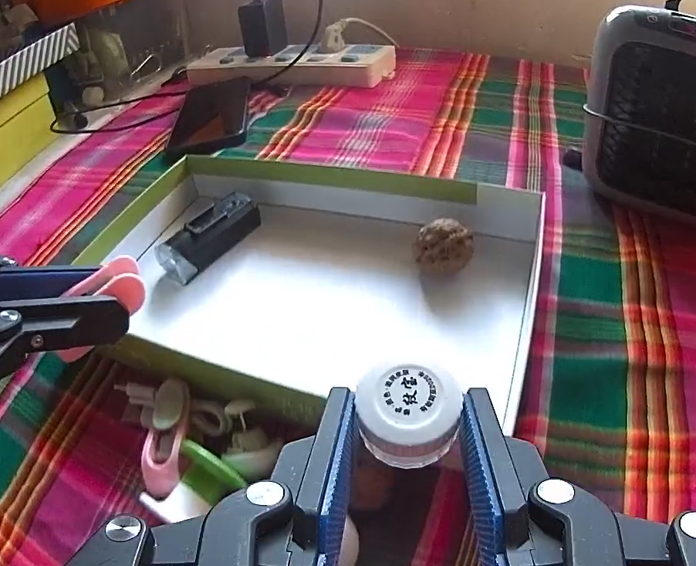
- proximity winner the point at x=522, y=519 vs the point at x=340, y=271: The point at x=522, y=519
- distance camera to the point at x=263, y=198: 0.31 metres
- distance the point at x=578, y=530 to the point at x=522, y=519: 0.01 metres
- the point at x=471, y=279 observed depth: 0.24 metres
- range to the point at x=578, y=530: 0.06 metres
